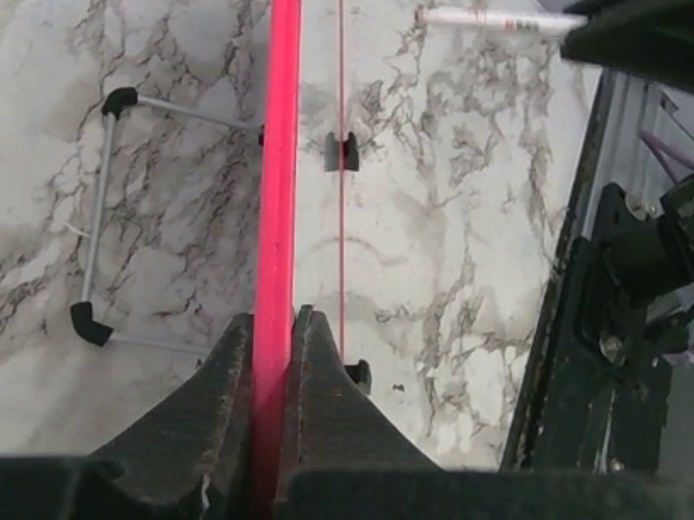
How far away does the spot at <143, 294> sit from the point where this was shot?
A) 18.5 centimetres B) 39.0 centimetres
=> B
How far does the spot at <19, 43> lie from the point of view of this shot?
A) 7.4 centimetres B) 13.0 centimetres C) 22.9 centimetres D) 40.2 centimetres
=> D
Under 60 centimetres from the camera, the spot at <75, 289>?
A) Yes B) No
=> A
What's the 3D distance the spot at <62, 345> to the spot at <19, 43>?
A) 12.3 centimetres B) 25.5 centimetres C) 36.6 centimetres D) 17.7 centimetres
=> D
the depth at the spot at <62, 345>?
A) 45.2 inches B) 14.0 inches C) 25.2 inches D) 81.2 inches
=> B
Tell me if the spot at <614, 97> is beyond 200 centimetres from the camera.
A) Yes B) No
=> B
